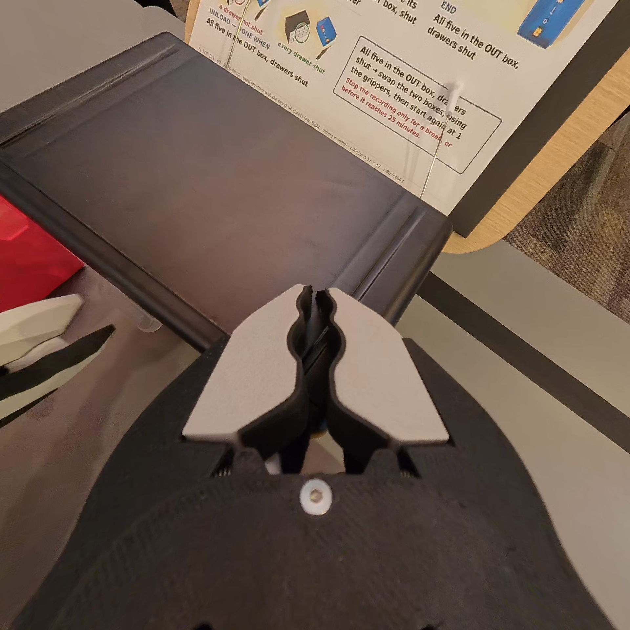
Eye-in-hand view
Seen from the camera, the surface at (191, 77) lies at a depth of 7.2 inches.
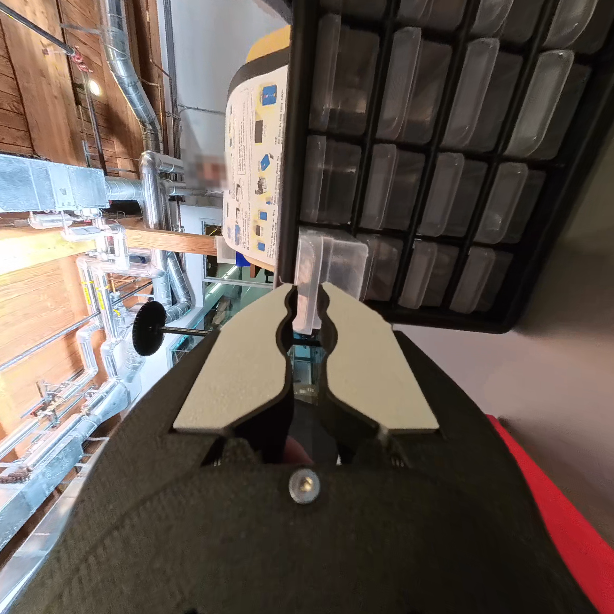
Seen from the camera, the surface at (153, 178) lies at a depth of 107.5 inches.
